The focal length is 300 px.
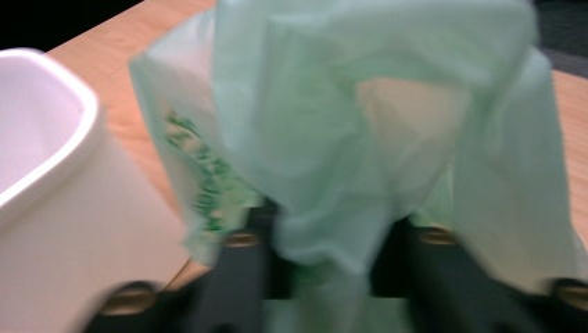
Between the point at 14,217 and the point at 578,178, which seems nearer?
the point at 14,217

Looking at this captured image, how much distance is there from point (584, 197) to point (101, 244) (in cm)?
36.2

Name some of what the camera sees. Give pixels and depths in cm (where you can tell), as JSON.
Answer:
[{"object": "bin", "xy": [63, 208], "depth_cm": 13.8}, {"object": "bag", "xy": [333, 131]}]

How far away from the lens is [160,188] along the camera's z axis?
0.304m

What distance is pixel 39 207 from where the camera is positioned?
0.128m

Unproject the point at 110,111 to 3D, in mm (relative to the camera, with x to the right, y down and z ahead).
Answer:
(-232, -71, 381)

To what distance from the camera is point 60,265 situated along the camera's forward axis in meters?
0.152

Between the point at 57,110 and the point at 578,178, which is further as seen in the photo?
the point at 578,178

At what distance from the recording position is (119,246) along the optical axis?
0.591 ft

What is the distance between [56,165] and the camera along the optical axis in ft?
0.399

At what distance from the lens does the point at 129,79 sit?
417mm

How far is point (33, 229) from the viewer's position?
132 millimetres

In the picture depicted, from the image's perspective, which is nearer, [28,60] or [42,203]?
[42,203]

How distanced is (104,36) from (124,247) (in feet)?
1.492

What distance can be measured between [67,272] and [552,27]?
197.2cm

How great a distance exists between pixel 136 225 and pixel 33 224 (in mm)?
59

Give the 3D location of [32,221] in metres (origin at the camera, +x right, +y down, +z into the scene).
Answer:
(-0.113, 0.023, 0.129)

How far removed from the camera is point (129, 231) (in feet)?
0.599
